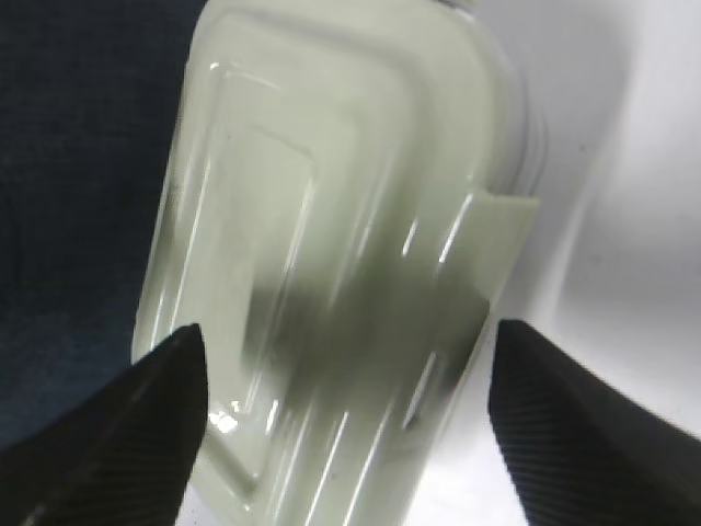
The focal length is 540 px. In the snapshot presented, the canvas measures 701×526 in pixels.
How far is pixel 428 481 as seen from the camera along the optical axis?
17.4 centimetres

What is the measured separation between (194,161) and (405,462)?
8.9 cm

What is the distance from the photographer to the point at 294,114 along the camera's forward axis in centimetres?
11.6

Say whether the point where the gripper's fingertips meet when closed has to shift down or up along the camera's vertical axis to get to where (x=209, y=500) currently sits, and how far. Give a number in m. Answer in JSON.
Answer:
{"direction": "down", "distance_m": 0.042}

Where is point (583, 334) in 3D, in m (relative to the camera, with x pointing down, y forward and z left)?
(0.024, 0.140, -0.060)

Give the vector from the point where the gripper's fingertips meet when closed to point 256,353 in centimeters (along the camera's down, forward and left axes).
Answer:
(0.1, 0.7, 2.2)

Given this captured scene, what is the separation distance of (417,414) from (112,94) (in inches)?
5.72

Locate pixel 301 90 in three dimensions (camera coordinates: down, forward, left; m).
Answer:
(-0.032, 0.114, 0.011)

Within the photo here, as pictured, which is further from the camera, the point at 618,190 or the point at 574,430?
the point at 618,190

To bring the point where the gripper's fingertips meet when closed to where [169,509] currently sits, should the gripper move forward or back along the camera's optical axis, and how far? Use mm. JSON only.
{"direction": "back", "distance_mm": 23}

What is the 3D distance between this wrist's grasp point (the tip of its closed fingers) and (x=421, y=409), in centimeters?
2.1

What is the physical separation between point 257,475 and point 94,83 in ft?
0.437

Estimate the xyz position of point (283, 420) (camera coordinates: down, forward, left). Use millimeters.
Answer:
(40, 122, 16)

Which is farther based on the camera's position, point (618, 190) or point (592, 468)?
point (618, 190)

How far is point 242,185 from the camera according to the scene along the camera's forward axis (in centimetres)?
12.9

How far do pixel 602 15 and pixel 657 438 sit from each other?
0.346 feet

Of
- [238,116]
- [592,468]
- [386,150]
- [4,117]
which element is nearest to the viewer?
[592,468]

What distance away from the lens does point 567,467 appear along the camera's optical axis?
8.5 cm

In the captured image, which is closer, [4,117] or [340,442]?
[340,442]

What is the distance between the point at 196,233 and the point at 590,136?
105 mm

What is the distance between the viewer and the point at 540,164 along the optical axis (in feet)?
0.481

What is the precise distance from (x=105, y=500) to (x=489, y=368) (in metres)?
0.113

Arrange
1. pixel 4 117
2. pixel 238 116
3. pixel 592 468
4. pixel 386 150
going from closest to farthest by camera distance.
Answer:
1. pixel 592 468
2. pixel 386 150
3. pixel 238 116
4. pixel 4 117

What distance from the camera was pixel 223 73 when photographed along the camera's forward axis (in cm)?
13.1

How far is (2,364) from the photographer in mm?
166

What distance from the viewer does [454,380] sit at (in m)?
0.112

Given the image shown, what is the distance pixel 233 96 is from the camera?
129 millimetres
